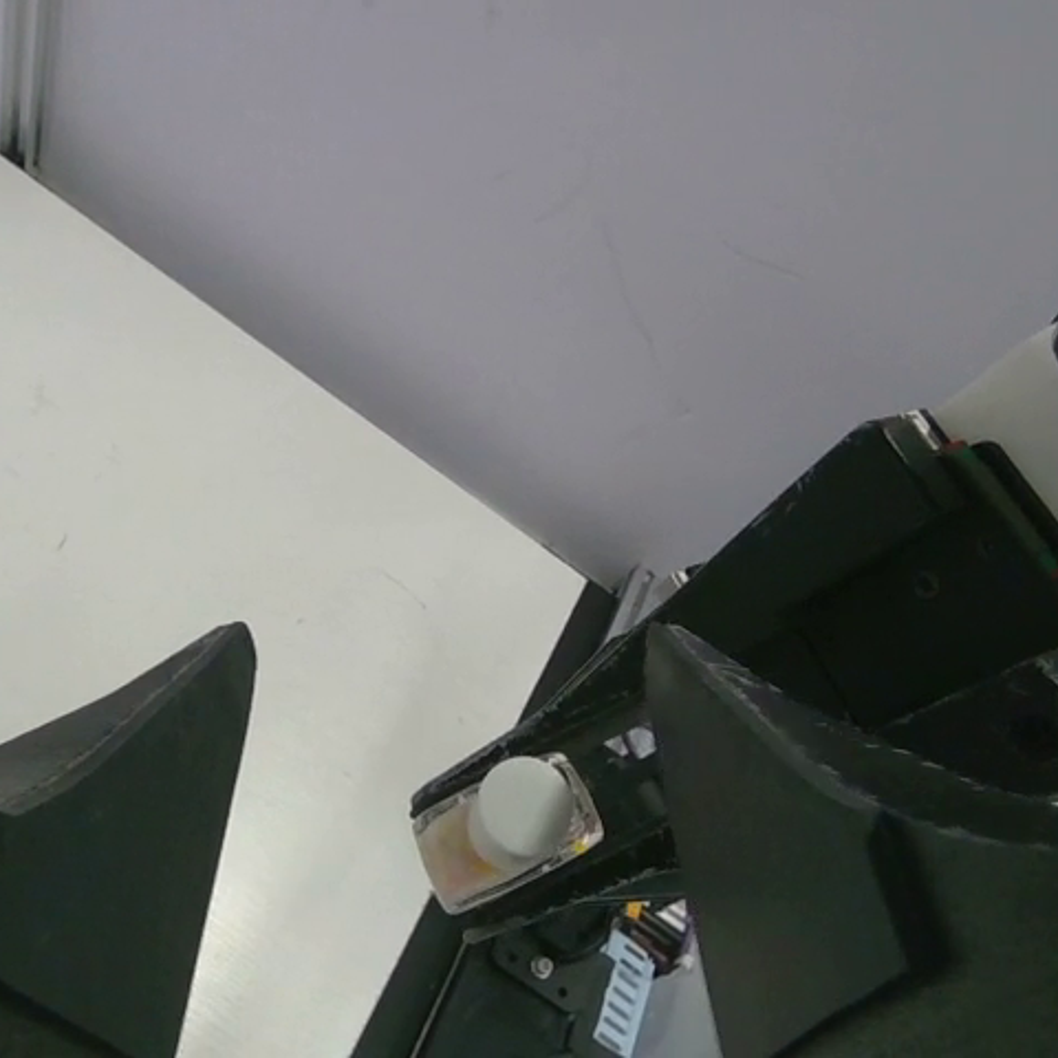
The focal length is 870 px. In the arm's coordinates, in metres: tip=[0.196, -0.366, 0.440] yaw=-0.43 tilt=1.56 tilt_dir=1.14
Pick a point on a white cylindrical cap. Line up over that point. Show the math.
White cylindrical cap: at (523, 810)
Spot straight below the gripper: (130, 1038)
Offset right in the image ≈ 0.024 m
Offset up in the image ≈ -0.019 m (measured parallel to the ground, though from here the point appears above the landing spot)
Image right, in the arm's axes = (cos(yaw), sin(yaw)) = (cos(-0.43), sin(-0.43)) = (0.909, -0.417)
Image up, in the arm's axes = (-sin(yaw), cos(yaw)) = (0.417, 0.909)
Move = offset right · image right + offset up · image up = 0.024 · (0.909, -0.417) + (-0.019) · (0.417, 0.909) = (0.014, -0.027) m
New position = tip + move = (0.196, -0.366) + (0.014, -0.027) = (0.210, -0.393) m
Distance to move = √(0.014² + (-0.027)²) = 0.030 m
Lined up to begin with (within 0.02 m)? 0.030 ≥ 0.02, so no
